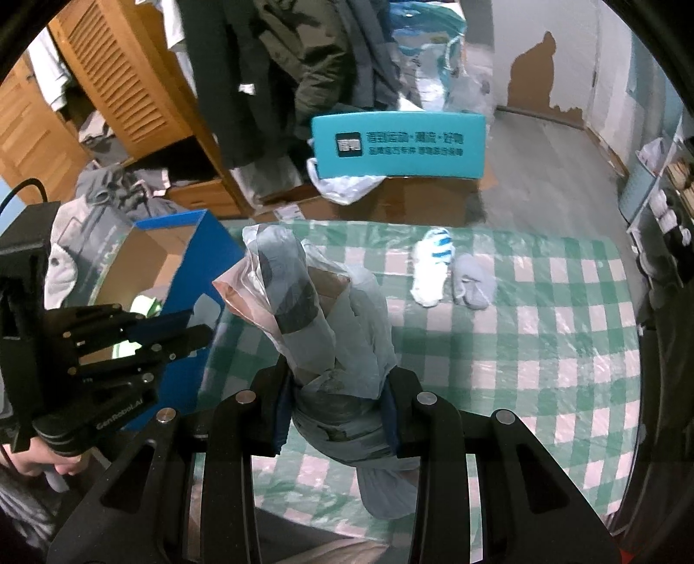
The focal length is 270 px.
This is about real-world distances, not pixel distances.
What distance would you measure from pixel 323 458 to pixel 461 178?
20.94 inches

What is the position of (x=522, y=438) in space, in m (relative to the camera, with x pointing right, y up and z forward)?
(0.054, -0.045, 0.053)

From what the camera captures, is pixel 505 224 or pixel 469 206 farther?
pixel 469 206

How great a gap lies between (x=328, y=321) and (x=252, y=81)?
0.624 metres

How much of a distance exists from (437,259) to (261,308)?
0.245 meters

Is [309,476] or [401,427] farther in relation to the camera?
[309,476]

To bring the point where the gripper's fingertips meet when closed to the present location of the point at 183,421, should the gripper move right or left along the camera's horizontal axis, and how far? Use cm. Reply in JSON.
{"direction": "left", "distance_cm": 5.0}

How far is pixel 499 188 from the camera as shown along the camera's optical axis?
0.820m

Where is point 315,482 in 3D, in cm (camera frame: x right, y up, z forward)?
(-2.2, -22.1, 23.2)

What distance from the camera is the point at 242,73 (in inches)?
17.85

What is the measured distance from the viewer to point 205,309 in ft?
0.620

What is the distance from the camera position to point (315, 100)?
423mm

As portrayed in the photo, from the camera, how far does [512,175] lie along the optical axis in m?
0.835

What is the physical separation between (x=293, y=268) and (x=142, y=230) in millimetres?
501

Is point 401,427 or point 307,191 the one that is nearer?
point 401,427

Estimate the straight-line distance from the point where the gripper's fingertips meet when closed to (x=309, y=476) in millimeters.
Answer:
212

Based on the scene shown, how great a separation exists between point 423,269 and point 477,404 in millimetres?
170

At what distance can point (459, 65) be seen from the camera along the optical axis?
1.115 ft

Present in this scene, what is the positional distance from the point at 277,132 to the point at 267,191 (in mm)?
323

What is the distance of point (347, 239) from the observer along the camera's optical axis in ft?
1.228

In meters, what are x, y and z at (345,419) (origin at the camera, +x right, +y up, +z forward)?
(0.004, -0.052, 0.091)

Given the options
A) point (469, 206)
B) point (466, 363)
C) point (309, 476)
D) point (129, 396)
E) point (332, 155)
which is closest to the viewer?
point (129, 396)

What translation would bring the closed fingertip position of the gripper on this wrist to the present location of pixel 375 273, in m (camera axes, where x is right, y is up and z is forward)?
(0.051, 0.045, 0.220)

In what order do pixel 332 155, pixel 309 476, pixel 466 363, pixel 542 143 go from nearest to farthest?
pixel 309 476 → pixel 466 363 → pixel 332 155 → pixel 542 143

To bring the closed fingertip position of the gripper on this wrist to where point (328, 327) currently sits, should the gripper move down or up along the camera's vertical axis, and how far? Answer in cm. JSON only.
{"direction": "up", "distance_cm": 2.2}

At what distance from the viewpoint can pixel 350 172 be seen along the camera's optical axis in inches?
20.36

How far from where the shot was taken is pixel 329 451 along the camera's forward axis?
97mm
